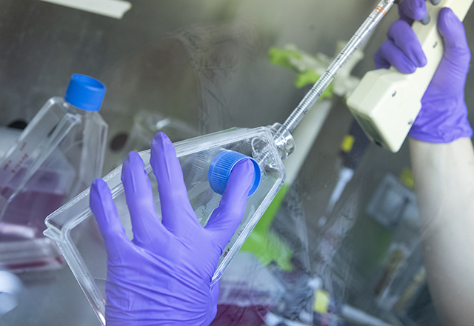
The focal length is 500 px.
Input: What does the cell culture flask @ [198, 193] measure across in centimeters?
Output: Somewhere near 10.4 centimetres.
Input: Looking at the flask blue cap @ [227, 167], how wide is it in centimeters?
Output: Roughly 3.6 centimetres.
Input: please estimate depth for the flask blue cap @ [227, 167]
(in centimeters)
Output: Maybe 33.6 centimetres.
Input: Work out how far the cell culture flask @ [198, 193] is from the camera's viewpoint. (in centimeters)
Output: 35.5 centimetres, roughly.
